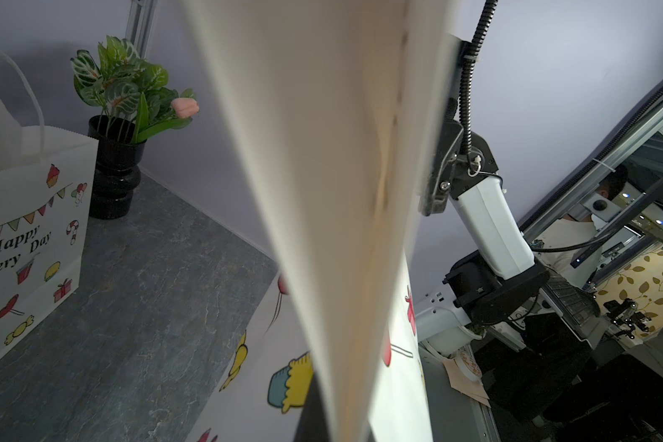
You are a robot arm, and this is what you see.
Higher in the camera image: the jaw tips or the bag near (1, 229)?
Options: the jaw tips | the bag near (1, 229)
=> the bag near (1, 229)
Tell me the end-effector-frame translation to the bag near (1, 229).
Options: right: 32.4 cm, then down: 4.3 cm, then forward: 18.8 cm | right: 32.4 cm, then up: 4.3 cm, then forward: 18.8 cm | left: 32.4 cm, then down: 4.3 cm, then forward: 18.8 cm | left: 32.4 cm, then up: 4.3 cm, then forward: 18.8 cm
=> left: 32.4 cm, then down: 4.3 cm, then forward: 18.8 cm
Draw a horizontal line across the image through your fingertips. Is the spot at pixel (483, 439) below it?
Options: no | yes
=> yes
